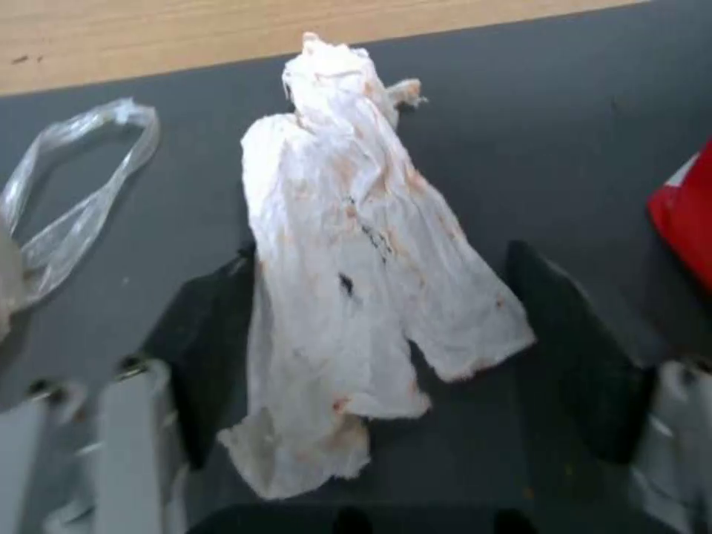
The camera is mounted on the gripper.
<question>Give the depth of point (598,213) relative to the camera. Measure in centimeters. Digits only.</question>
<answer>14.3</answer>
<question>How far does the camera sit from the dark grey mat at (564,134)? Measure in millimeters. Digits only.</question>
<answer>164</answer>
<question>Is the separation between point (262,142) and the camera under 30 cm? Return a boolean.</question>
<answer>true</answer>
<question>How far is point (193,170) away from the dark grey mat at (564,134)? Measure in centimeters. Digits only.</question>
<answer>16.7</answer>
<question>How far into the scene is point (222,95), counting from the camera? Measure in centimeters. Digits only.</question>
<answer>18.0</answer>
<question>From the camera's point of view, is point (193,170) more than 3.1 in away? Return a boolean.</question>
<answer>true</answer>
